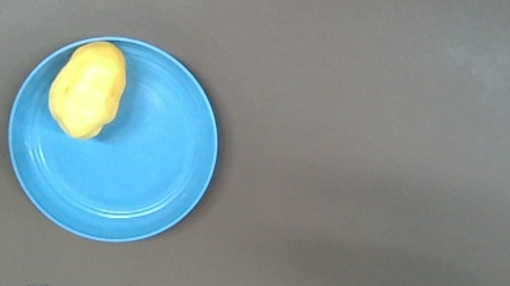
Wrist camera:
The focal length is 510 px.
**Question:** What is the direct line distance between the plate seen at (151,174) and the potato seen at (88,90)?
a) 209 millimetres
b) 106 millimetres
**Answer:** b

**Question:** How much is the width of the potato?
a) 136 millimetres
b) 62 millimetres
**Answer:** b

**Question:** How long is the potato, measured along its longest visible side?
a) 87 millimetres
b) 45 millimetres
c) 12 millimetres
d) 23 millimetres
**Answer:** a

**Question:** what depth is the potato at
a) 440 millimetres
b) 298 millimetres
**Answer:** a

